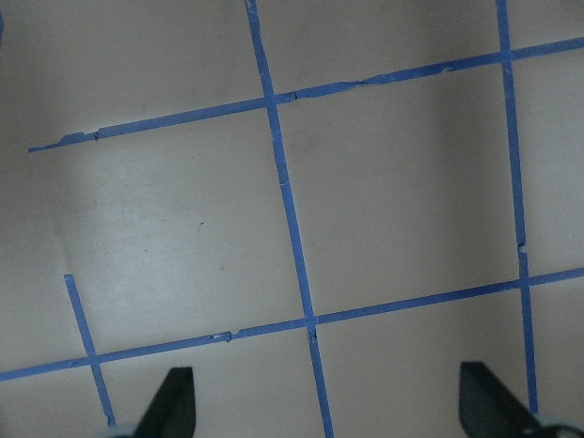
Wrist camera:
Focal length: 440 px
**Question:** In this picture, how far from the camera is the table seen at column 328, row 391?
**Answer:** The camera is 504 millimetres from the table seen at column 328, row 391.

**Question:** I'd like to know the distance between the table seen at column 328, row 391 and the surface at column 456, row 316.
**Answer:** Looks like 168 millimetres.

**Question:** depth of the surface at column 456, row 316
**Answer:** Close to 488 millimetres.

**Question:** Estimate the camera's range to the surface at column 154, row 320.
**Answer:** I'd estimate 483 millimetres.

